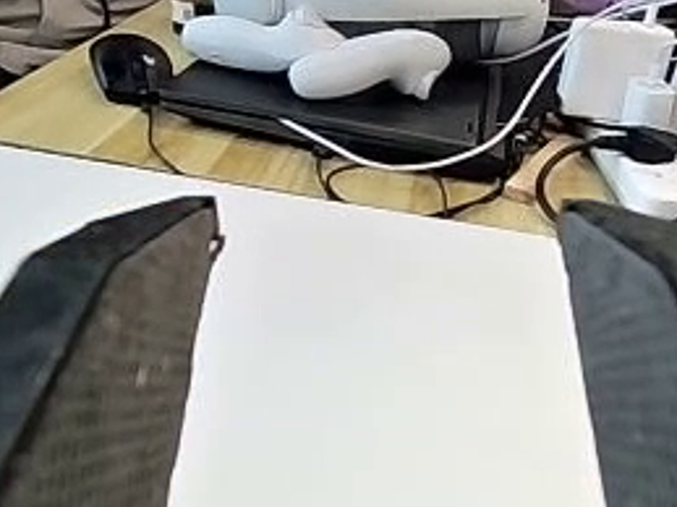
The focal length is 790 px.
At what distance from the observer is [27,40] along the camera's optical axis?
0.909 m

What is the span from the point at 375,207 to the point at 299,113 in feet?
0.385

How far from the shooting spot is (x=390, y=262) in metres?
0.468

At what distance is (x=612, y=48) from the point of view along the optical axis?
60.0cm

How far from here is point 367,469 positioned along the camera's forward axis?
32.8 centimetres

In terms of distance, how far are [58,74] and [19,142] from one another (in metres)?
0.149

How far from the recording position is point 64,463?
6.5cm

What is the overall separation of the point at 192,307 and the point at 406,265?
0.375 meters

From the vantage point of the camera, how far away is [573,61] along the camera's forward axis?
2.033ft

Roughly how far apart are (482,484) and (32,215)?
30.7 centimetres

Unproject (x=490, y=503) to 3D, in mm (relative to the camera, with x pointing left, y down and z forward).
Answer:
(-60, 98, 318)

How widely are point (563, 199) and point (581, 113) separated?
0.327 feet

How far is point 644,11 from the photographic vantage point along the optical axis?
61.6 centimetres

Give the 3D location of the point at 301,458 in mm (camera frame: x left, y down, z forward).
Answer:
(14, 83, 330)

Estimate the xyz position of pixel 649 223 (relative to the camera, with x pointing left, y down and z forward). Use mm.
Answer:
(-34, -3, 84)

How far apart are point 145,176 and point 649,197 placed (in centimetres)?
34.8

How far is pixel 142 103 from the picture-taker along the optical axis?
2.129ft

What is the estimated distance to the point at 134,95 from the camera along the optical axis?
0.641 metres
